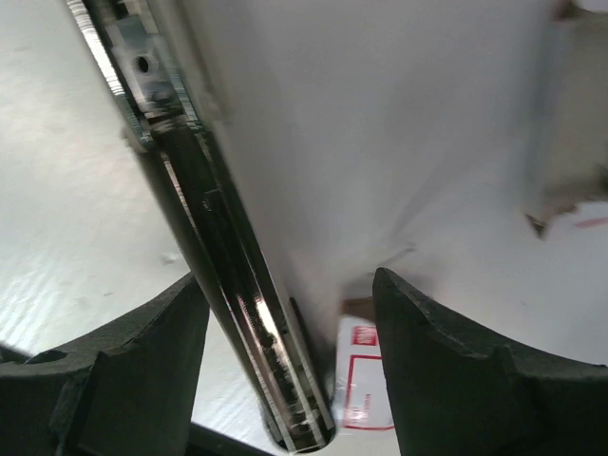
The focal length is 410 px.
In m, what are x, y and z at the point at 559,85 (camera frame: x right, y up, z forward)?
(0.087, 0.048, 0.139)

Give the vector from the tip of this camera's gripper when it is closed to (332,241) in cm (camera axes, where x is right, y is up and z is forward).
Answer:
(1.5, 1.2, 0.7)

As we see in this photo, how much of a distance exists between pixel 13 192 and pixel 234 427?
13.9cm

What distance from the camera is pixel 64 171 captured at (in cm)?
13.1

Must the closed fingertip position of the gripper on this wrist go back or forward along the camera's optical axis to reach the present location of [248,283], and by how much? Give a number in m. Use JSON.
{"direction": "back", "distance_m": 0.019}

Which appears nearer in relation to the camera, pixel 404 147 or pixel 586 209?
pixel 404 147

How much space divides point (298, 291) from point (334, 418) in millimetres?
64

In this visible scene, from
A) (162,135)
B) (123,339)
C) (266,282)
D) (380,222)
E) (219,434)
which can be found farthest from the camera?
(219,434)

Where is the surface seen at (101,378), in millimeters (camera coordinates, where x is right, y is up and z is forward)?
(-32, -23, 62)

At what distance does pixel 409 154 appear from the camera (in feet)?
0.473

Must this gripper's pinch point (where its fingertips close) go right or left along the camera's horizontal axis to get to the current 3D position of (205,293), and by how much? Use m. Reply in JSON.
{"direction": "left", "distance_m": 0.027}

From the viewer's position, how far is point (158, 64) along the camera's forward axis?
0.331 ft

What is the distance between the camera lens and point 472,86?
0.447 feet

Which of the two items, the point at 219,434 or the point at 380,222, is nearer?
the point at 380,222

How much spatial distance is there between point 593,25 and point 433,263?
0.096 m

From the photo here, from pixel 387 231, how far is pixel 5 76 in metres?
0.133

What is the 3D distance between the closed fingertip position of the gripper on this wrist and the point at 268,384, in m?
0.041

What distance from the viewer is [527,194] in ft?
0.517

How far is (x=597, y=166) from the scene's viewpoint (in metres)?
0.154

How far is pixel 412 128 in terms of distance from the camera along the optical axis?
0.459ft

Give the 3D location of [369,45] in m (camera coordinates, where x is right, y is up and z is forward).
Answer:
(0.020, 0.057, 0.126)

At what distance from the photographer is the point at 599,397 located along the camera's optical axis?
44 mm

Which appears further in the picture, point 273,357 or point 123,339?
point 273,357

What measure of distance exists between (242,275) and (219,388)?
3.17 inches

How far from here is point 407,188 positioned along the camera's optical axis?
150 millimetres

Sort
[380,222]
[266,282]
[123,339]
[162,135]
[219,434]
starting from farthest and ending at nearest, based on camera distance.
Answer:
[219,434] → [380,222] → [266,282] → [162,135] → [123,339]

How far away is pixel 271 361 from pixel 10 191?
10.5 centimetres
